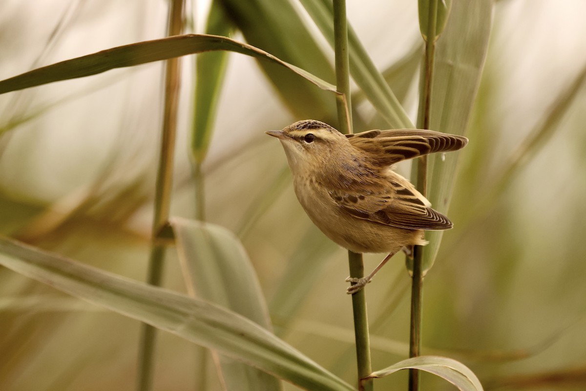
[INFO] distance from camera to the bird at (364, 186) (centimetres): 25.6
